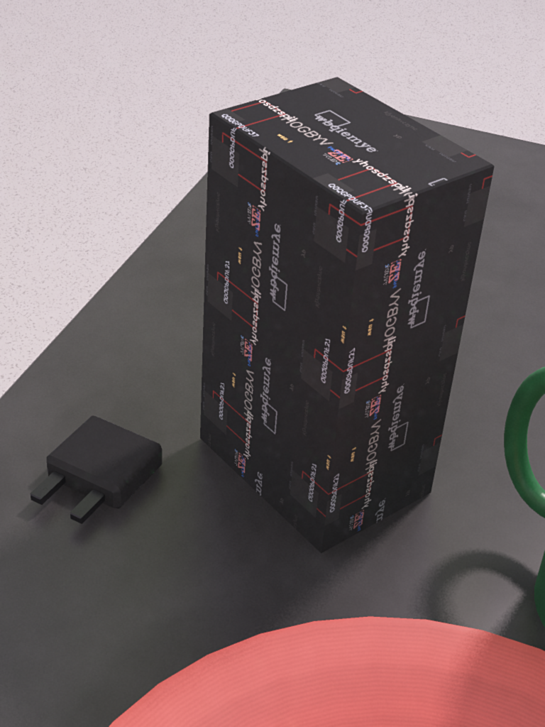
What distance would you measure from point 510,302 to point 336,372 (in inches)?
10.05

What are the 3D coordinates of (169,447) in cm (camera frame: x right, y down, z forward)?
(-5.0, 4.1, 57.3)

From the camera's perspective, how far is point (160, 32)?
119.80 inches

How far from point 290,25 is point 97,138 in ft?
2.69

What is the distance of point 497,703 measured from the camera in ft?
1.48

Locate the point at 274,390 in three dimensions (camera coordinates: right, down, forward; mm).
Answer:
(1, 12, 507)

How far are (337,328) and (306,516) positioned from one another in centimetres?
10.7

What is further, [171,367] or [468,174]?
[171,367]

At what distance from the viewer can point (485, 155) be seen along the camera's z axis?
0.83 metres

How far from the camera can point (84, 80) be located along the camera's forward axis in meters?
2.79

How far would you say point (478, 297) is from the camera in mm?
692

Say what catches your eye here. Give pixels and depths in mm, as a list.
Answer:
- box (334, 301): 449 mm

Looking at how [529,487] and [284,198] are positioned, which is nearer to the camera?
[284,198]

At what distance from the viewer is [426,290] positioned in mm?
468

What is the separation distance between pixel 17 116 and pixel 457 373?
2167 mm

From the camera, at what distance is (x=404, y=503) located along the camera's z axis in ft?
1.79

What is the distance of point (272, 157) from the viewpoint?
0.45 m

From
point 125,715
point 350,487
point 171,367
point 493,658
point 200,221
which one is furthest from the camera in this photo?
point 200,221
